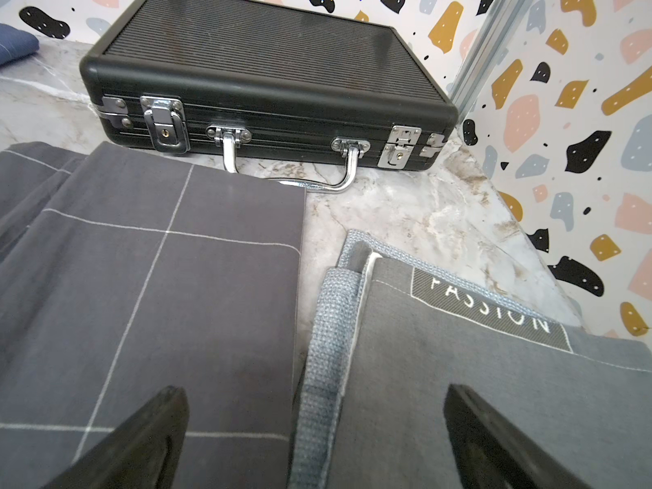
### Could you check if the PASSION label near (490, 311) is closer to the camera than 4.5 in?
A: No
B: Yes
A

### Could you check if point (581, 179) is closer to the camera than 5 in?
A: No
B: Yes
A

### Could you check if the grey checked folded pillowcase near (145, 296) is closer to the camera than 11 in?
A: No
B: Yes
B

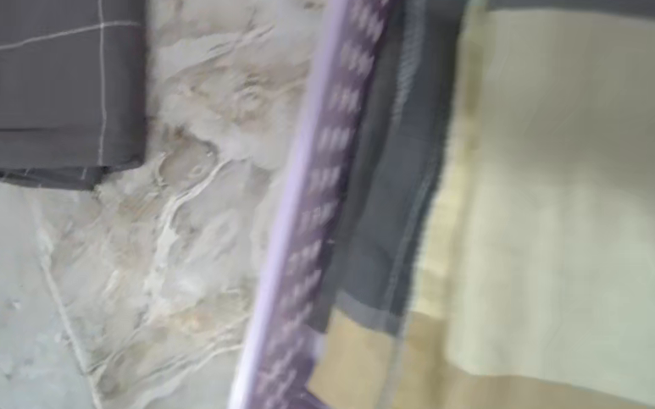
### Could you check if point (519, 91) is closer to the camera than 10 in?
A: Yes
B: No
A

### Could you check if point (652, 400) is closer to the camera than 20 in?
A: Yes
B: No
A

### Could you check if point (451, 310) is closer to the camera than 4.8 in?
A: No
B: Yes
A

